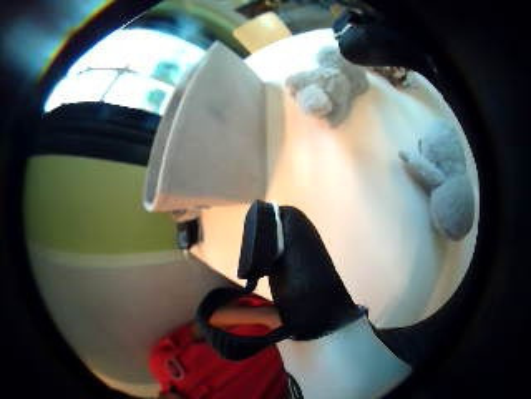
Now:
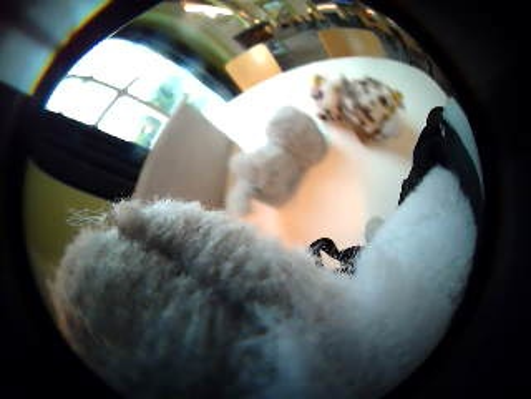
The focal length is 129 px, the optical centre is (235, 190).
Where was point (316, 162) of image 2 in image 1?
[358, 96]
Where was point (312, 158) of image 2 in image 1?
[356, 93]
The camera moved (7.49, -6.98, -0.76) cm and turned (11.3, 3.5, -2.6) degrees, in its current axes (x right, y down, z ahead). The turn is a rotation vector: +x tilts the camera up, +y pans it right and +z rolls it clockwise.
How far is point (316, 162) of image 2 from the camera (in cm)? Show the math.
In image 1: (358, 96)
Lens distortion: too large to triangulate
Depth ≈ 15.6 cm
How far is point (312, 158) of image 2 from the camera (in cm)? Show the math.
In image 1: (356, 93)
Lens distortion: too large to triangulate
Depth ≈ 15.4 cm
